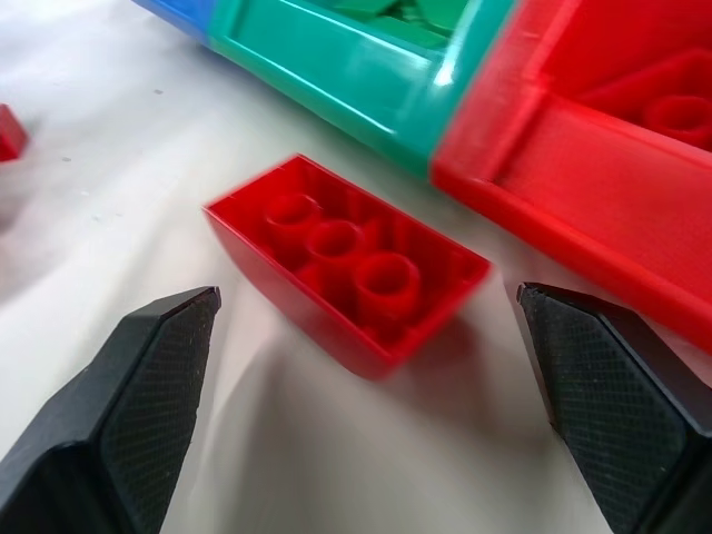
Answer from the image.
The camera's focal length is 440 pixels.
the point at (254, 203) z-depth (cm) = 11
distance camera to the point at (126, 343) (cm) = 7
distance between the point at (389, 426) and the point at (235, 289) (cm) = 6
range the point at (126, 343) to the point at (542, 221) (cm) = 8
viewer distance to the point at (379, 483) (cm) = 9
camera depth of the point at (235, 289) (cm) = 13
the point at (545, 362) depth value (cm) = 9
